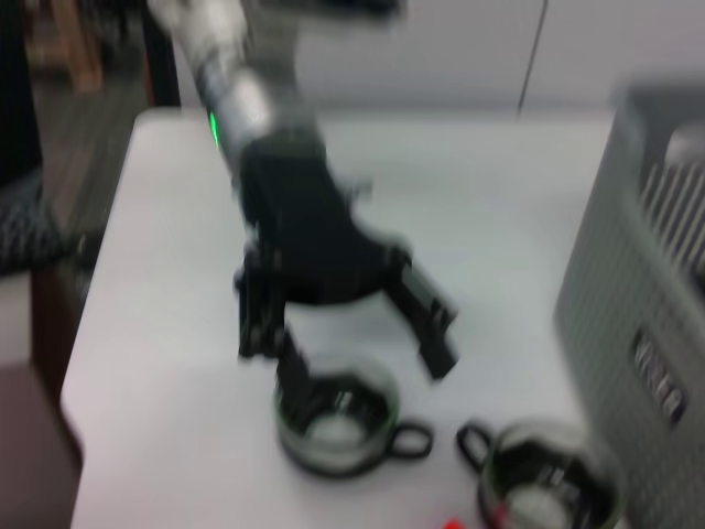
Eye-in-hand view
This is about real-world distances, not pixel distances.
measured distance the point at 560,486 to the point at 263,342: 0.20 metres
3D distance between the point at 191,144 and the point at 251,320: 0.39 metres
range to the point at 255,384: 0.45 metres
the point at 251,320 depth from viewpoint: 0.32 metres
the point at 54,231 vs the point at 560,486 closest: The point at 560,486
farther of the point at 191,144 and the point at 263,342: The point at 191,144
